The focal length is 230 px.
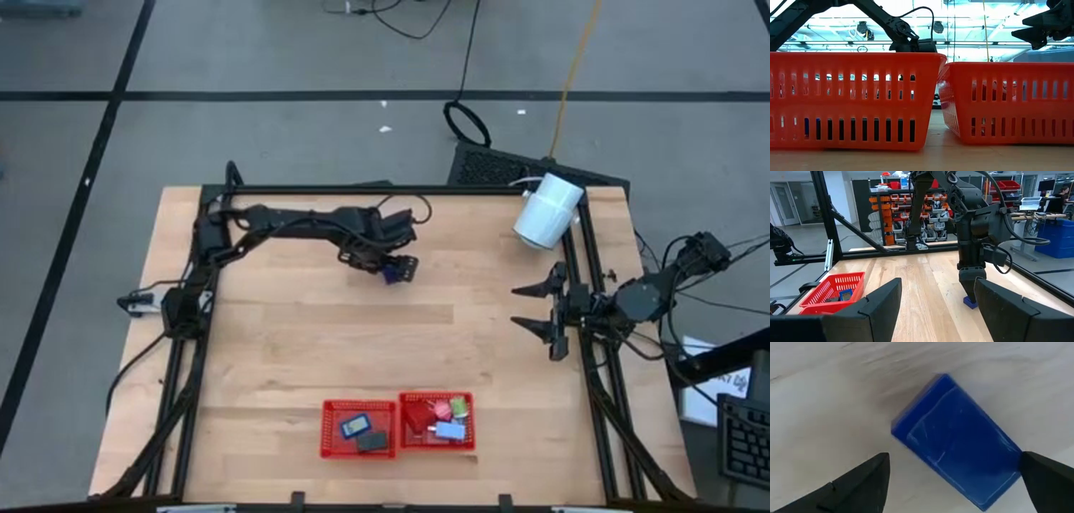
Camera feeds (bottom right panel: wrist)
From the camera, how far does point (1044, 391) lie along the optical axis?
4.25 inches

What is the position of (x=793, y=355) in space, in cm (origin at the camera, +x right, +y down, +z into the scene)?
(-5.1, -2.9, 9.3)

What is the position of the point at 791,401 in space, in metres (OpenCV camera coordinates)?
(-0.054, -0.011, 0.098)

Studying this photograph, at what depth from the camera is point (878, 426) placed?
0.105 meters

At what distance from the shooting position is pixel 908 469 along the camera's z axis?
11.2 centimetres

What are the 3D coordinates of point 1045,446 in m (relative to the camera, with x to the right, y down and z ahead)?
(0.063, 0.010, 0.116)

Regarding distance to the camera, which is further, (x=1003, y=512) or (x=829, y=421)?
(x=1003, y=512)

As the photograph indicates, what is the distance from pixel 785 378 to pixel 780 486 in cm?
4.9

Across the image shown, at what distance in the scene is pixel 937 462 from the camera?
0.099 meters

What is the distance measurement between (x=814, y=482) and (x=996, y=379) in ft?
0.315

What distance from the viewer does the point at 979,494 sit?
10.5 cm

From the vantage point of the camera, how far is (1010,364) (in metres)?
0.103

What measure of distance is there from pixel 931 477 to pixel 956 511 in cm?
2.4

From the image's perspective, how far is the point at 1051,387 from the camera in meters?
0.108

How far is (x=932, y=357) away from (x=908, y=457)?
0.153 ft

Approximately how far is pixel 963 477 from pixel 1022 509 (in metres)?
0.049

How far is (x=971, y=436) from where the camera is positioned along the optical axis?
98 millimetres

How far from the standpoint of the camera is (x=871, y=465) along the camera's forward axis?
9.1 cm

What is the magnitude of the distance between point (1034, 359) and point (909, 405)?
0.061m

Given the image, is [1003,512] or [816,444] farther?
[1003,512]
